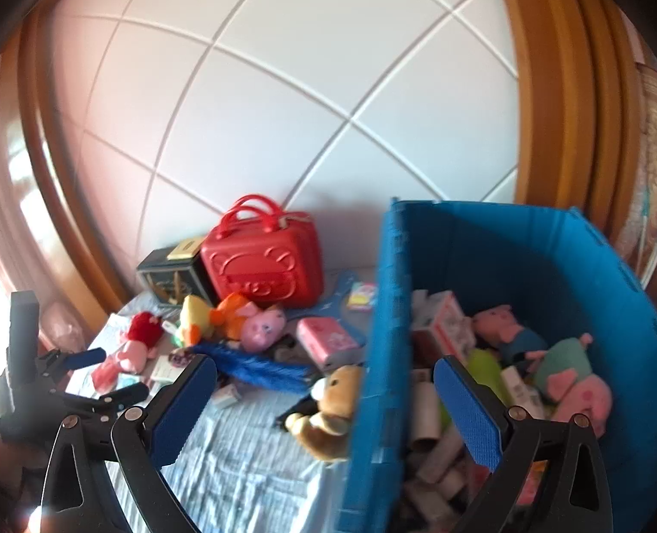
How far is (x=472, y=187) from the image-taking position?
2.090 feet

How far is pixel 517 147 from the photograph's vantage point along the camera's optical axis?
0.54 metres

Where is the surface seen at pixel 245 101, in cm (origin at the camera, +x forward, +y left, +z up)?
(55.2, 20.6, 42.0)

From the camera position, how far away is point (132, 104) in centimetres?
52.4

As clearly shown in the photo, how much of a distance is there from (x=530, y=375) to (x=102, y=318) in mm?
1520

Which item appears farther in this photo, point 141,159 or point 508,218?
point 141,159

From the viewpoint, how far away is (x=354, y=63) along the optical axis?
0.48 m

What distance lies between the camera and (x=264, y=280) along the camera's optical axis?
638 millimetres

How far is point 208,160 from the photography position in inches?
25.50

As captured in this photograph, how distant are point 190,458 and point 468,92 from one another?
1044 mm

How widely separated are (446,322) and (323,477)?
0.33 m

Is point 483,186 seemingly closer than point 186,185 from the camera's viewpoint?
Yes

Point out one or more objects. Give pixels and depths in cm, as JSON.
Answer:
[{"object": "brown teddy bear", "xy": [331, 407], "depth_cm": 37.5}, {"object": "blue plastic crate", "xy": [533, 261], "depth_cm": 44.0}]

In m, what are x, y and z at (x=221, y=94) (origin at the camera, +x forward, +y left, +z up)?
(0.537, 0.270, 0.447)

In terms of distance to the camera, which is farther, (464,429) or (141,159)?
(141,159)

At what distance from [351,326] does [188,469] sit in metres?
0.50

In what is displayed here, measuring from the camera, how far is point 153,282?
726 millimetres

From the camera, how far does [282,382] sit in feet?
1.57
